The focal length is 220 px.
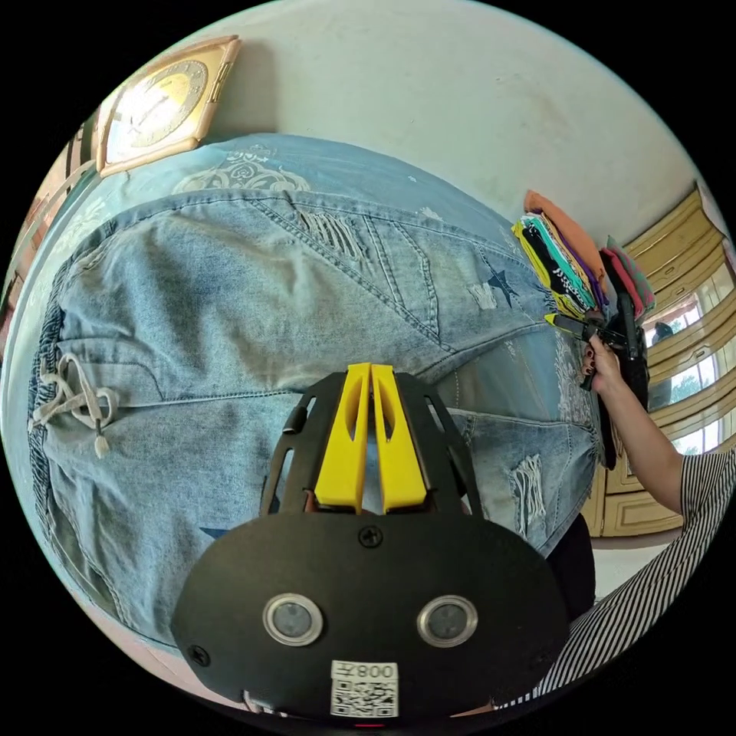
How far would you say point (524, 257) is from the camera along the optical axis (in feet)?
1.970

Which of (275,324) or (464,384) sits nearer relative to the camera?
(275,324)

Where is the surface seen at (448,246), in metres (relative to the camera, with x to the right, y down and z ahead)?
(0.166, -0.271, 0.392)

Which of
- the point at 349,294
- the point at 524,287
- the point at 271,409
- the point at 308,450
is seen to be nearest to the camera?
the point at 308,450

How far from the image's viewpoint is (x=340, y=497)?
0.062 meters

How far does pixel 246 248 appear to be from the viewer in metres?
0.212

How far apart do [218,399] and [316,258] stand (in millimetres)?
204

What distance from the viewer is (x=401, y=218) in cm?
35.7

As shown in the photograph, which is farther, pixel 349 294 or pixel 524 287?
pixel 524 287

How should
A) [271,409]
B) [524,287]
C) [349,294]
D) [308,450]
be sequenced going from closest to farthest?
[308,450] → [271,409] → [349,294] → [524,287]

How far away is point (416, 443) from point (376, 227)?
36.9 cm

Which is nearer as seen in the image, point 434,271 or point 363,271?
point 363,271

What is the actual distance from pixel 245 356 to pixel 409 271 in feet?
0.875

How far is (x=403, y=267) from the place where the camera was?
12.30 inches

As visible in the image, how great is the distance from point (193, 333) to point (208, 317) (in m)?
0.023

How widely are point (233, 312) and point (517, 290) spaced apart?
1.996 feet

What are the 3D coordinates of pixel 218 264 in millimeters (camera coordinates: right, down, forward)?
(-173, -125, 188)

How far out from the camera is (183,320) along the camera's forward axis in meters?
0.162

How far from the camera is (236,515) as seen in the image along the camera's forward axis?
144 millimetres

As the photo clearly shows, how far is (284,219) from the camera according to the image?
0.250 m

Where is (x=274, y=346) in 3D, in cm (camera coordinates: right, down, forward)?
(-9.5, -2.8, 20.0)

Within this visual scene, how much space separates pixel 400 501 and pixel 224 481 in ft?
0.574

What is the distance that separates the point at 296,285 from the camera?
229 millimetres
